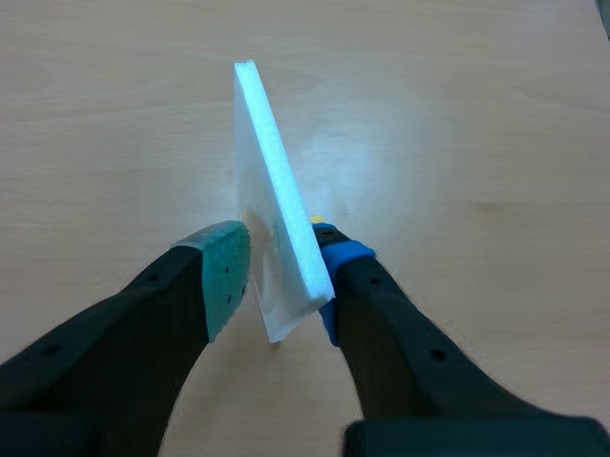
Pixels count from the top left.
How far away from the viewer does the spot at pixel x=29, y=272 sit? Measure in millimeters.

171 mm.

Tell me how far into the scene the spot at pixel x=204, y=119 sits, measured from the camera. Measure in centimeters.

20.8 cm.

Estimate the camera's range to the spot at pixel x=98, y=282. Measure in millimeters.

174 mm.

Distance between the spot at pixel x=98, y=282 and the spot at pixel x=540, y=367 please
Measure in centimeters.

22.4 cm.

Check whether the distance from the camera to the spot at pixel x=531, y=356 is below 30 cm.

Yes.

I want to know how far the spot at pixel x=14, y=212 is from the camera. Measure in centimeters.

17.9 cm.

